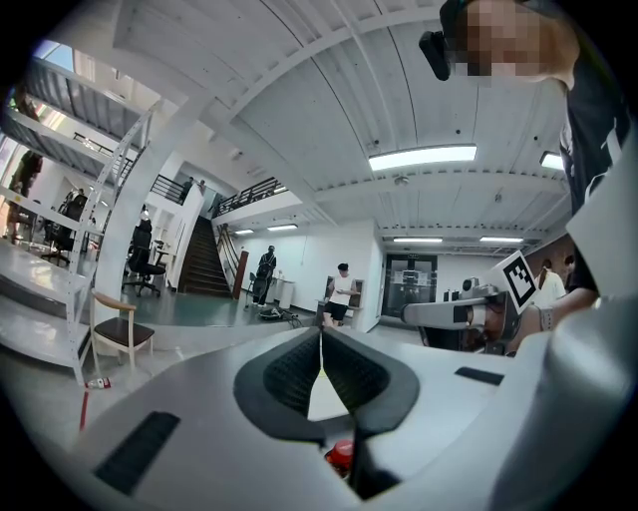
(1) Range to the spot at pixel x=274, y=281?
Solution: Roughly 13.7 feet
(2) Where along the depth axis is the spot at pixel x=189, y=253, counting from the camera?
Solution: Roughly 8.3 feet
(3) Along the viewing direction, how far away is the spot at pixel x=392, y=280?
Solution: Roughly 16.9 feet
